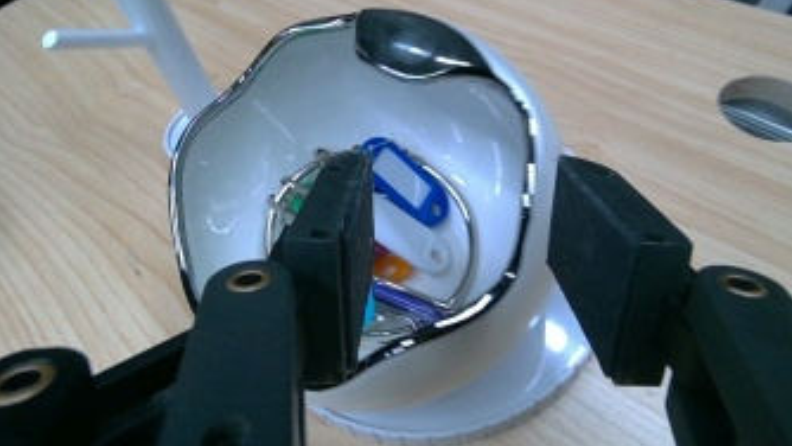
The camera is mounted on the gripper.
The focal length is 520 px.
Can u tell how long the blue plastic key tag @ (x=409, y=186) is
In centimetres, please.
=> 4.5
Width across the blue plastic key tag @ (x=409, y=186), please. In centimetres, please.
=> 2.0
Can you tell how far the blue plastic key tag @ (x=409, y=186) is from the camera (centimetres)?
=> 21.7
